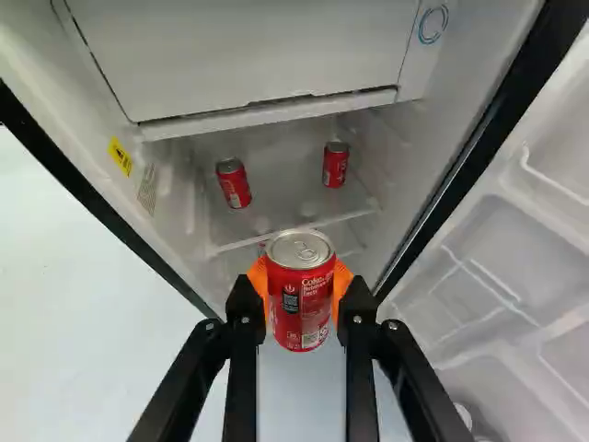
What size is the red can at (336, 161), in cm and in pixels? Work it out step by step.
True span ~ 10.3 cm
Endpoints: (336, 142), (336, 187)
Span in pixels = 187 - 142 = 45 px
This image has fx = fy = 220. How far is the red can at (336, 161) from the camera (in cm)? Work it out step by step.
Depth = focal length * true span / span in pixels = 220 * 10.3 / 45 = 50.4 cm
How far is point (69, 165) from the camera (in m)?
0.165
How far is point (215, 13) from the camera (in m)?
0.188
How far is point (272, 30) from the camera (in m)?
0.211
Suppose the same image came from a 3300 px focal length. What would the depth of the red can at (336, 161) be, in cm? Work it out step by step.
Depth = focal length * true span / span in pixels = 3300 * 10.3 / 45 = 755.3 cm
